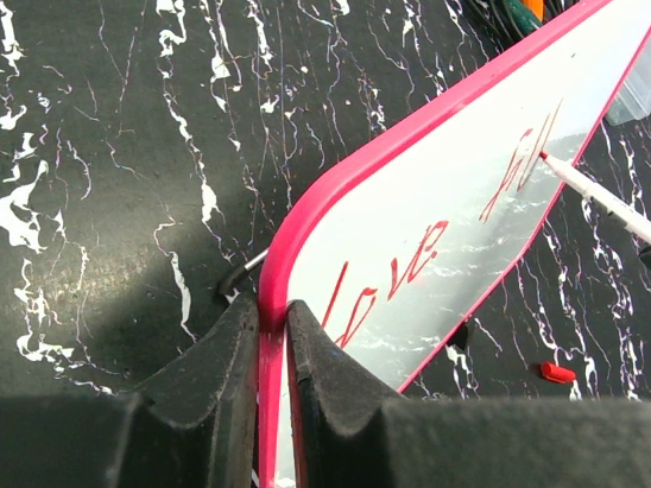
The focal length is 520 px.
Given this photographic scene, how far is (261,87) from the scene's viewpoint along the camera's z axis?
0.409 m

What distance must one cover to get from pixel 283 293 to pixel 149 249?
0.742ft

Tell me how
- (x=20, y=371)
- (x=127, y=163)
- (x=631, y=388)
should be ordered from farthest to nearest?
(x=631, y=388) → (x=127, y=163) → (x=20, y=371)

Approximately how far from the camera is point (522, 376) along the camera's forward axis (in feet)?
1.676

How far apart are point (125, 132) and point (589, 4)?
0.272 metres

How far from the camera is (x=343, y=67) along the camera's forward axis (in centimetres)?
46.3

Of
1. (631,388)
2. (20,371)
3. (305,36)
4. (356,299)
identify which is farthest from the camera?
(631,388)

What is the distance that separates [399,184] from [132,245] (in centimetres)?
22.6

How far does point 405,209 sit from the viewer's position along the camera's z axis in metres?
0.175

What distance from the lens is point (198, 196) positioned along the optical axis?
0.359 metres

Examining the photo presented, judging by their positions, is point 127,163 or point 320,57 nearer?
point 127,163

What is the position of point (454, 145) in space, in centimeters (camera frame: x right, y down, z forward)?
(4.2, -3.3, 17.5)

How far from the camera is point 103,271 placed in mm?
313

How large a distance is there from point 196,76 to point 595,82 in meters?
0.261

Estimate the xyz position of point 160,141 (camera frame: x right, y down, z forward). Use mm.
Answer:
(-116, -72, 352)

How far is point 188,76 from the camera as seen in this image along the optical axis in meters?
0.373

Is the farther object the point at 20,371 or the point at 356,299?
the point at 20,371

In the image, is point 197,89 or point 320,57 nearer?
point 197,89

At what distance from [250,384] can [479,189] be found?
0.160 metres

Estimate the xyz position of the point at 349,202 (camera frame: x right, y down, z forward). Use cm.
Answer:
(0.6, -1.1, 13.4)

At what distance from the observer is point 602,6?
222 millimetres

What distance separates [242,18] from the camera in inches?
16.25

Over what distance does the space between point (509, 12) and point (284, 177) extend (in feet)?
1.188
